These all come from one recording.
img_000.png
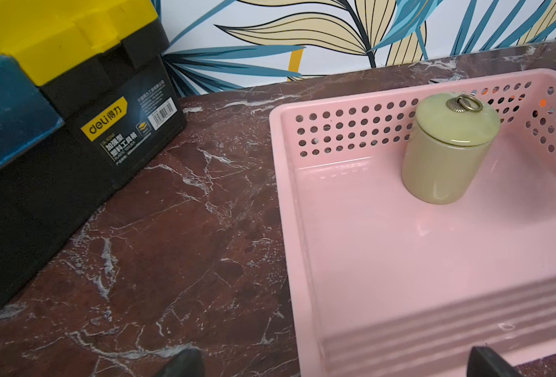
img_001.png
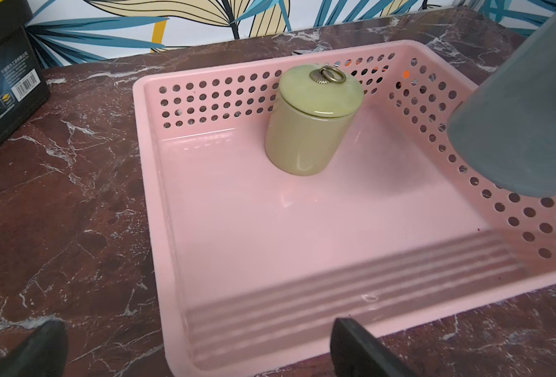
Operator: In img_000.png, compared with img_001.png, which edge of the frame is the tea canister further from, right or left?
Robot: left
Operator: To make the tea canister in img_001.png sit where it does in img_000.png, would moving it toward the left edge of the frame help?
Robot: no
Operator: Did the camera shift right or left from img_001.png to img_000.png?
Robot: left
